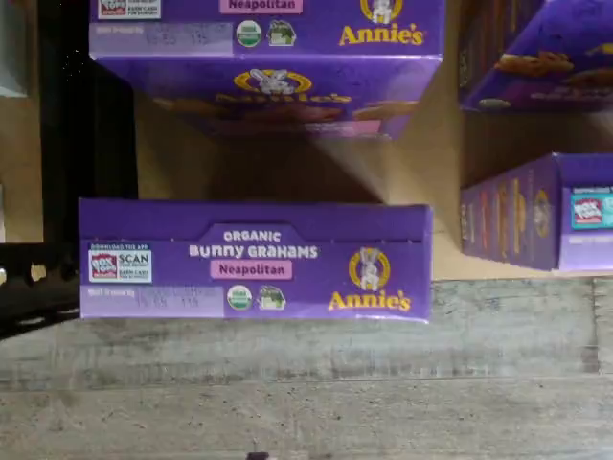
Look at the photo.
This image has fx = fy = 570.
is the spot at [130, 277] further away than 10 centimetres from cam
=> Yes.
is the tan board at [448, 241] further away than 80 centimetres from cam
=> No.
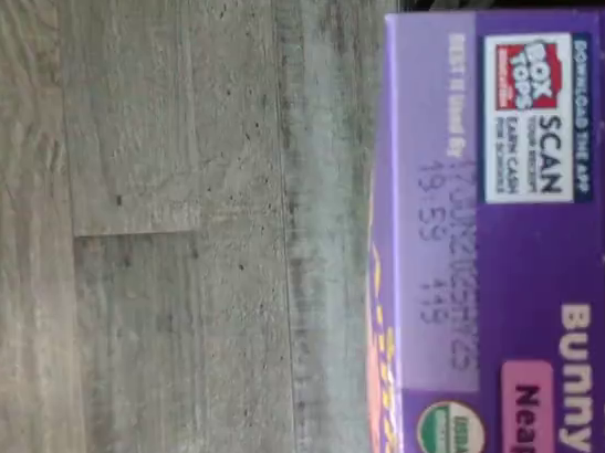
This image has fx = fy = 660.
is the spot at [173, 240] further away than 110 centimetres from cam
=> No.
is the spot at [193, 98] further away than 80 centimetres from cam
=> No.
